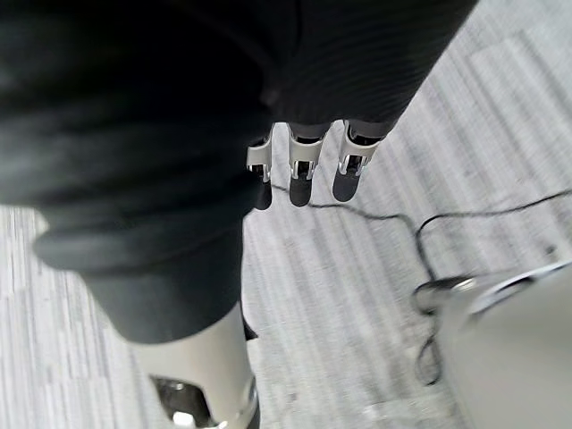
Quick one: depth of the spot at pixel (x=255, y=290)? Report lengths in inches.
around 24.3 in

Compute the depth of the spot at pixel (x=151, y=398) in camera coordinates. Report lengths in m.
around 0.722 m

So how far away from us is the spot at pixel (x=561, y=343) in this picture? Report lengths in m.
around 0.196 m

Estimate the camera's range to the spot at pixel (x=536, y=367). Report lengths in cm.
around 21.4 cm

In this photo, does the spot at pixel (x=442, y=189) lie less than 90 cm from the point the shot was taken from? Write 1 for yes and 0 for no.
1

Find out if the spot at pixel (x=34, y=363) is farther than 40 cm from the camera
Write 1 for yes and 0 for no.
1

